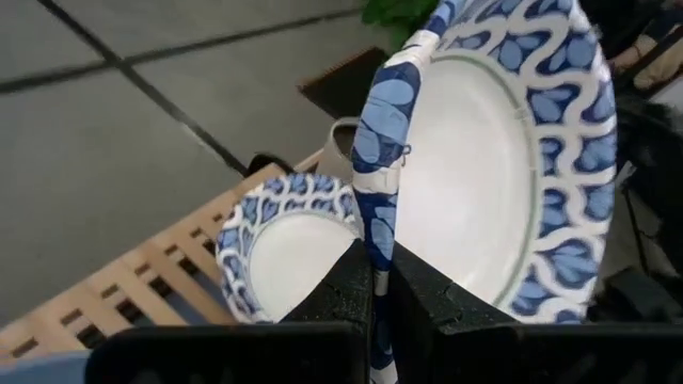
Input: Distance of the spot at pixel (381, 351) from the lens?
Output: Roughly 89 millimeters.
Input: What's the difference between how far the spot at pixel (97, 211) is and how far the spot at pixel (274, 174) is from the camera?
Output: Depth difference is 911 millimeters.
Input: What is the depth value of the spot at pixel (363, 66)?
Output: Roughly 3269 millimeters from the viewpoint.
